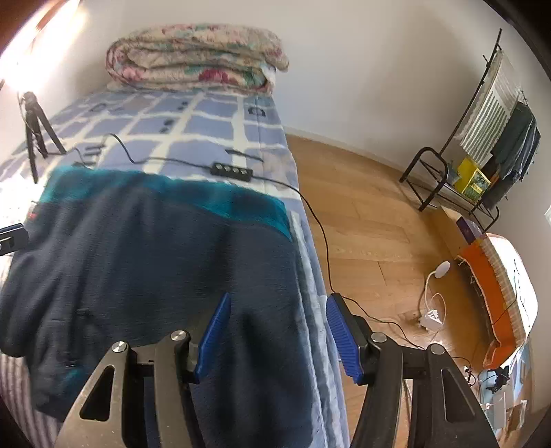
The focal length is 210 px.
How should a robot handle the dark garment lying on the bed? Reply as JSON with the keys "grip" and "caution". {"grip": "pinch a fold of the fabric gently and lift slowly", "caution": "avoid snagging the black cable beside it"}
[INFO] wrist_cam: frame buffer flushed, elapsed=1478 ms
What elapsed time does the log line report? The log line reports an elapsed time of 1478 ms.
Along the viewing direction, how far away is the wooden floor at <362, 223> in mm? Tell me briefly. 884 mm from the camera.
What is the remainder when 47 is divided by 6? 5
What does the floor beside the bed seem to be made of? It seems to be made of wood or wood-look boards.
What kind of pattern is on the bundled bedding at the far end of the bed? A colourful floral pattern
